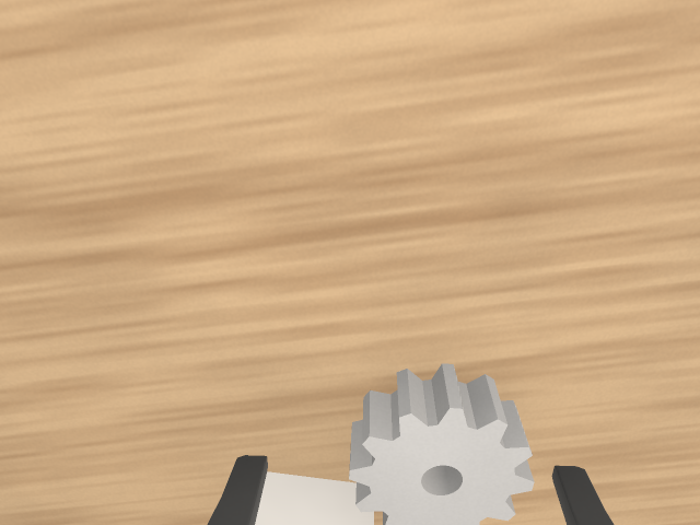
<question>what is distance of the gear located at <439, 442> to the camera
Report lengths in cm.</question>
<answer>around 12.4 cm</answer>
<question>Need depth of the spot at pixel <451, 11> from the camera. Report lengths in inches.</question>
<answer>around 3.9 in</answer>
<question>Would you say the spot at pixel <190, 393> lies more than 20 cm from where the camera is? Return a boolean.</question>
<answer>false</answer>
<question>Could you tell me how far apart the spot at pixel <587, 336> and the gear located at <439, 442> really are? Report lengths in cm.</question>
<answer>around 4.3 cm</answer>
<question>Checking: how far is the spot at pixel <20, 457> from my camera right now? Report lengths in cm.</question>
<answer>around 15.2 cm</answer>
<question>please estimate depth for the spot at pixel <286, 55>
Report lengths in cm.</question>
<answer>around 10.5 cm</answer>
